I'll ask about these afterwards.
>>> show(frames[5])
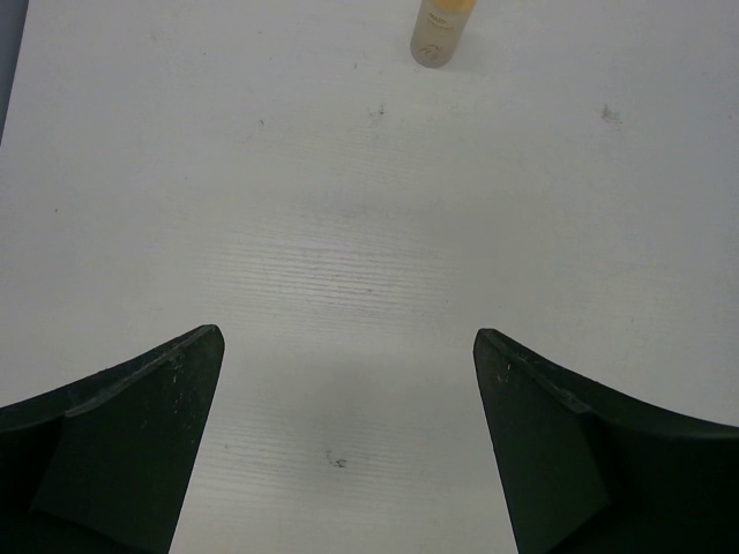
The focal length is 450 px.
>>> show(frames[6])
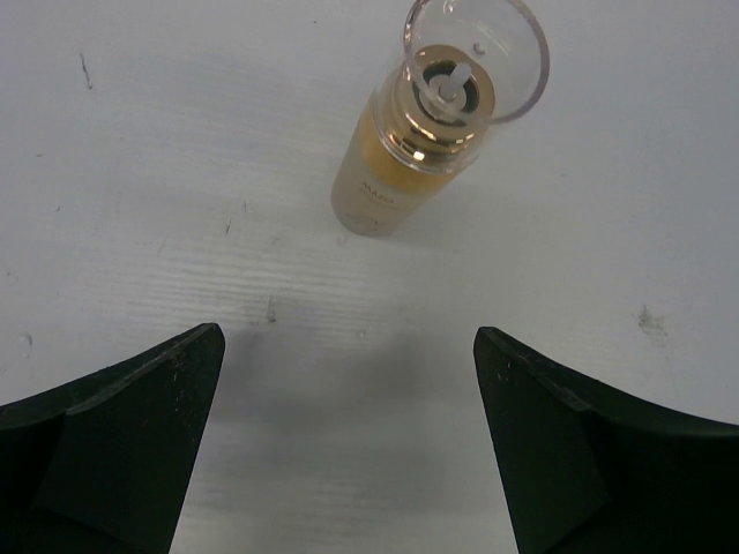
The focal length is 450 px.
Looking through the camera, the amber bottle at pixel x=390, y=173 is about 13.6cm away.
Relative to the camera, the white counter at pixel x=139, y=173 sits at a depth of 19.2cm.
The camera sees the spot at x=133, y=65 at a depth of 19.7cm.
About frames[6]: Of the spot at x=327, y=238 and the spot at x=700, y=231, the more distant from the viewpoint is the spot at x=700, y=231.
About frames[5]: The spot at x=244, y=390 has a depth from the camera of 33.3cm.
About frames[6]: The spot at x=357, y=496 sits 19.5cm from the camera.
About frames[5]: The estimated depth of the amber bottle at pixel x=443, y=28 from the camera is 31.9cm.
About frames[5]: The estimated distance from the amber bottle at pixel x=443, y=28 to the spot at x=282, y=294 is 22.6cm.
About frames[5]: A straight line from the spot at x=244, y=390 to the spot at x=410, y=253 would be 16.2cm long.
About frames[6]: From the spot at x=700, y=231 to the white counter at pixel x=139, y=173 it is 28.7cm.
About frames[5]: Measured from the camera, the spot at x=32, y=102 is 34.5cm away.
